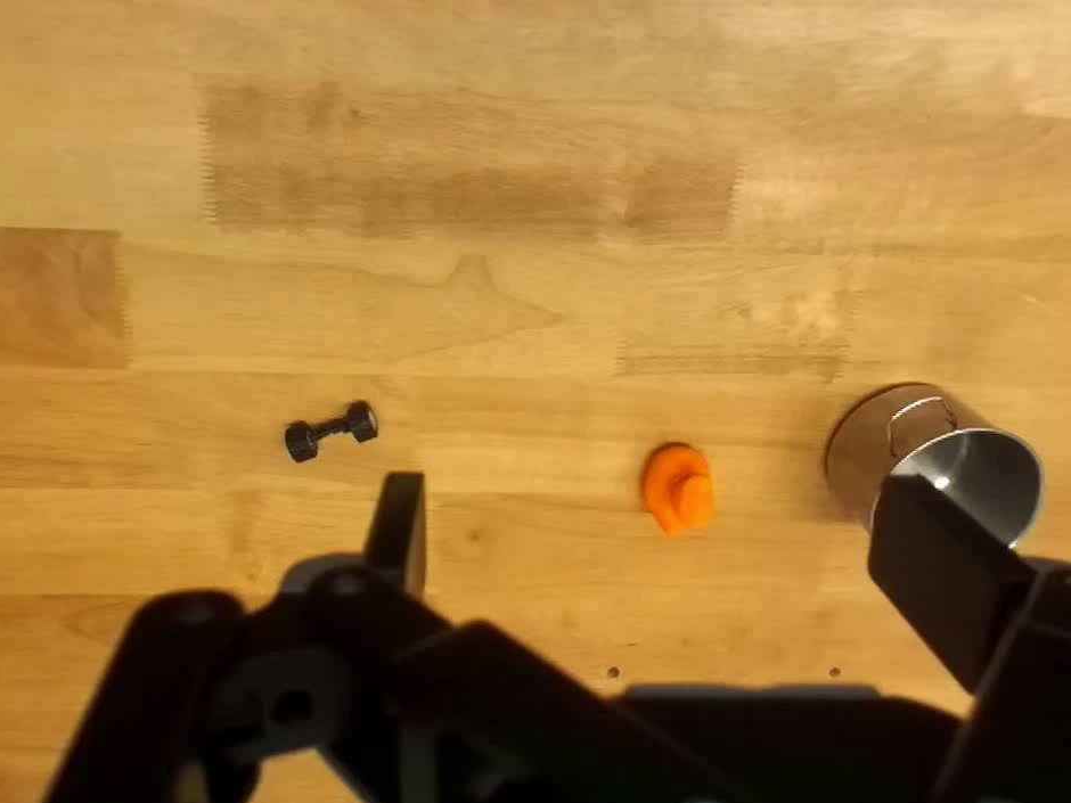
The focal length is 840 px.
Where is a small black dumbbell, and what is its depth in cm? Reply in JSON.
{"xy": [333, 429], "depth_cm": 48.0}
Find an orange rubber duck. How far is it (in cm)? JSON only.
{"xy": [678, 490], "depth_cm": 47.9}
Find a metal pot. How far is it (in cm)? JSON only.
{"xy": [875, 442], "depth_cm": 47.2}
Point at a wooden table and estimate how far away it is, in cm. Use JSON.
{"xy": [466, 309], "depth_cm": 45.9}
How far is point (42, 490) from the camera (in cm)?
49.2
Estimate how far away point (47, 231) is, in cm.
42.8
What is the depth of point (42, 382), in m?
0.46
